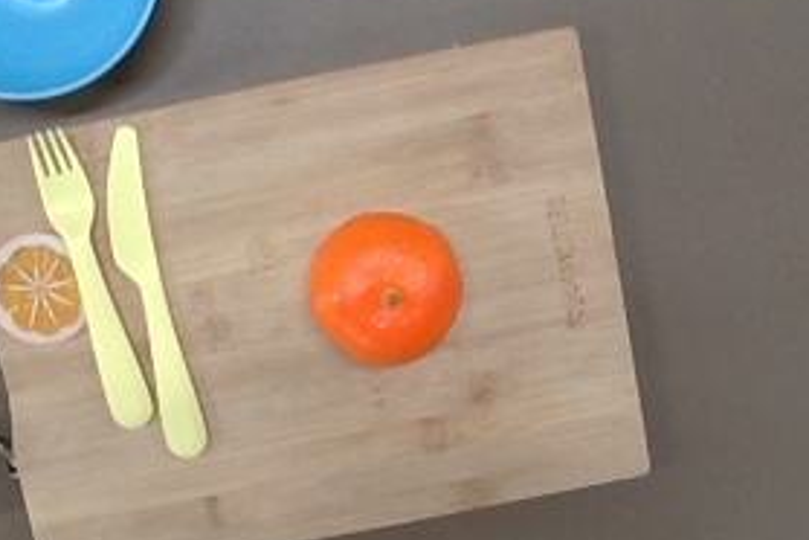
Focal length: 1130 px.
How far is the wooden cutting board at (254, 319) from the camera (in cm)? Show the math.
True size ≈ 32.2 cm
Endpoints: (3, 369), (612, 249)
Apparent size = √((612 − 3)² + (369 − 249)²) = 621 px
Distance = focal length × true size ÷ apparent size = 1130 × 32.2 ÷ 621 = 58.6 cm
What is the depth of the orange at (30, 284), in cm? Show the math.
True size ≈ 5.7 cm
Endpoints: (19, 236), (44, 343)
Apparent size = √((44 − 19)² + (343 − 236)²) = 110 px
Distance = focal length × true size ÷ apparent size = 1130 × 5.7 ÷ 110 = 58.6 cm
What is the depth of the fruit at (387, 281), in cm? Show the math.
True size ≈ 7.2 cm
Endpoints: (387, 213), (387, 364)
Apparent size = 364 − 213 = 151 px
Distance = focal length × true size ÷ apparent size = 1130 × 7.2 ÷ 151 = 53.9 cm
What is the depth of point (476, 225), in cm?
57.9
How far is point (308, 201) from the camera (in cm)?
57.7
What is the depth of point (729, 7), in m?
0.581
